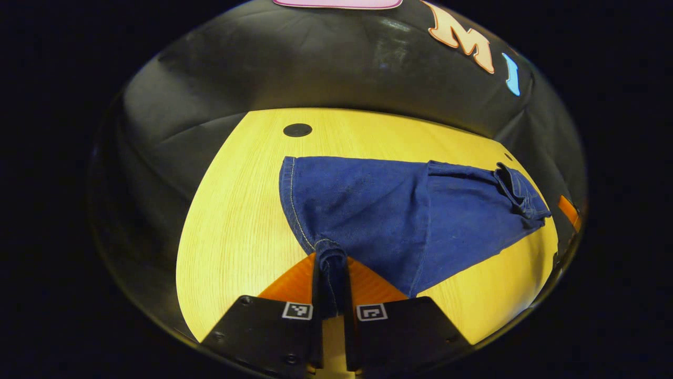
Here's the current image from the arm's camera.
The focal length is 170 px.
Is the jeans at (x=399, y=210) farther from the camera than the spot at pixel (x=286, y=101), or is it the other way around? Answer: spot at pixel (x=286, y=101)
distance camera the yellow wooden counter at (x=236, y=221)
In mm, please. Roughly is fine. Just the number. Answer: 162
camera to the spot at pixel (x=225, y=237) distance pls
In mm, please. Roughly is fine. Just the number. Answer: 147
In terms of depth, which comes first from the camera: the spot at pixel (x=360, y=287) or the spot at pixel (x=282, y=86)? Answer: spot at pixel (x=360, y=287)
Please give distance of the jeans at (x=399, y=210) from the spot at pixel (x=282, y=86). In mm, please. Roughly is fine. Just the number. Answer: 384
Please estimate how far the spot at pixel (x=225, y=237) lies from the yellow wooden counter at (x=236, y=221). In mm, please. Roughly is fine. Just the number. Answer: 25
